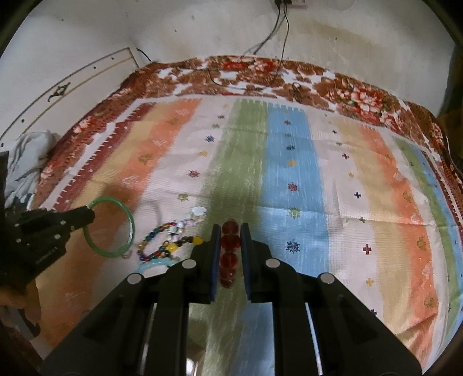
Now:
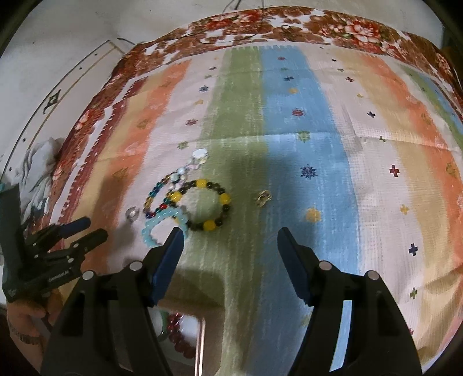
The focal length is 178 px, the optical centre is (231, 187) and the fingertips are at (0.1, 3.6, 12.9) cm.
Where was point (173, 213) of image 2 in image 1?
[168, 263]
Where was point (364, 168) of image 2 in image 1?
[340, 247]
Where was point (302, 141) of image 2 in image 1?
[292, 217]
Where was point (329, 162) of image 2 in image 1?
[312, 239]
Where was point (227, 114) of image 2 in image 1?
[228, 175]
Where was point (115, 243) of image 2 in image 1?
[103, 277]
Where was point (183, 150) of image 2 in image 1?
[182, 202]
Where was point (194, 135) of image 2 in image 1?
[194, 189]
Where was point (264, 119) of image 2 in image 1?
[262, 188]
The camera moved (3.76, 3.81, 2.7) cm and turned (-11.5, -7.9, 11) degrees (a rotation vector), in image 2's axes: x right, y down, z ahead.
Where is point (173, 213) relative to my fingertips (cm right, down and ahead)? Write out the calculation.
In image 1: (168, 263)
Lens distortion: large, but it has little effect on this depth
With the camera's turn undone = (168, 263) rotated by (11.5, 7.9, -11) degrees = (208, 229)
Parallax in x = 208 - 173 = 35 px
Pixels from centre = 208 - 231 = -23 px
Depth = (focal length · move right - pixels from centre · move ahead) / parallax = (178 · 3.76 - (-23) · 2.7) / 35 = (669.28 - (-62.1)) / 35 = 731.38 / 35 = 20.9 cm
Right of the camera ≈ -7.1 cm
Down from the camera ≈ 3.2 cm
Offset = (right, down, depth) - fingertips = (-7.1, 3.2, 20.9) - (0.1, 3.6, 12.9) = (-7.2, -0.4, 8.0) cm
Between the fingers? no
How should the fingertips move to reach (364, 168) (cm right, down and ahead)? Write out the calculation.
In image 1: (340, 247)
Lens distortion: too large to triangulate
Depth by eye ≈ 19.3 cm
Right of the camera ≈ 18.2 cm
Down from the camera ≈ -2.6 cm
Offset = (right, down, depth) - fingertips = (18.2, -2.6, 19.3) - (0.1, 3.6, 12.9) = (18.1, -6.2, 6.4) cm
Between the fingers? no
